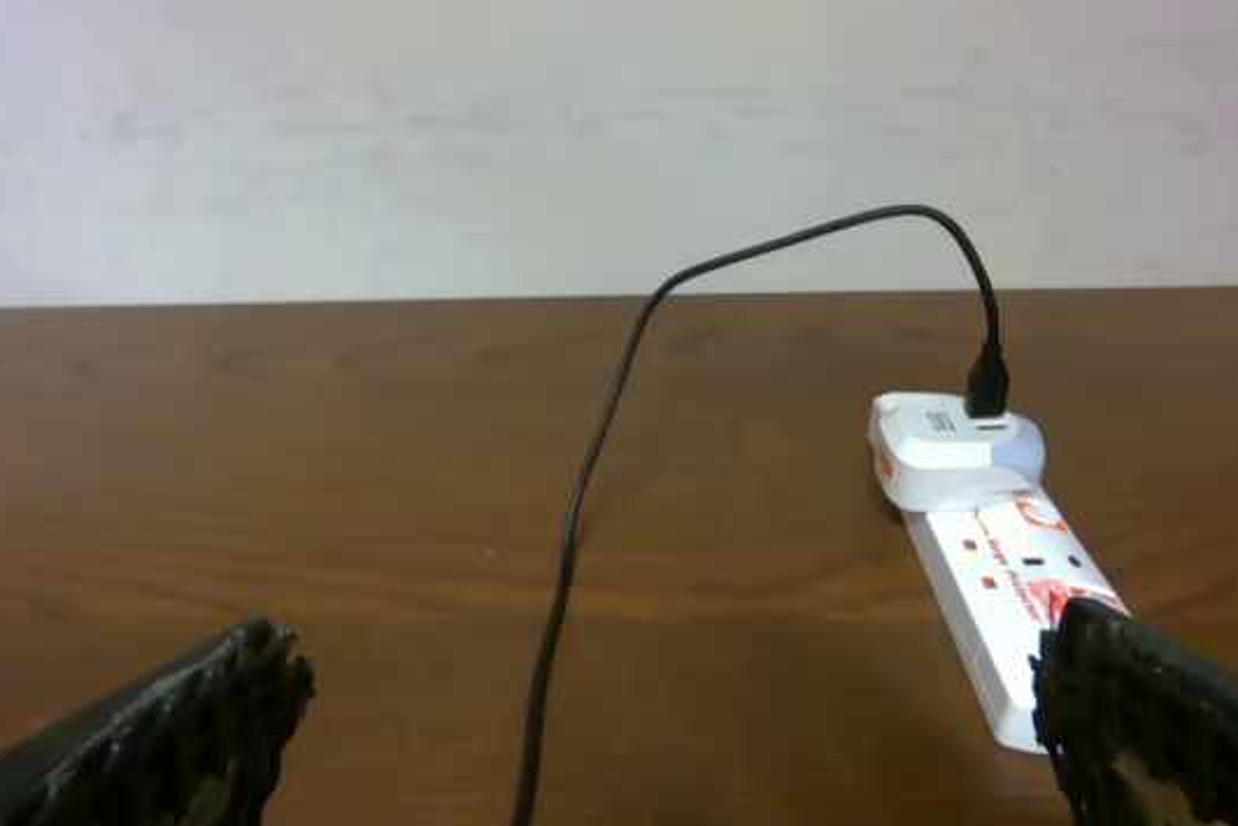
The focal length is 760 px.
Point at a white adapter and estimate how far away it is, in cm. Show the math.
Pixel: (962, 464)
Edges: (932, 586), (1067, 524)
Apparent size = √((1067 − 932)² + (586 − 524)²) = 149 px
Actual size ≈ 6.7 cm
Distance from the camera = focal length × actual size ÷ apparent size = 760 × 6.7 ÷ 149 = 34.2 cm
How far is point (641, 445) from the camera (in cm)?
43.2
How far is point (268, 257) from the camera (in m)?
0.616
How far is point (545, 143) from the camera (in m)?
0.563
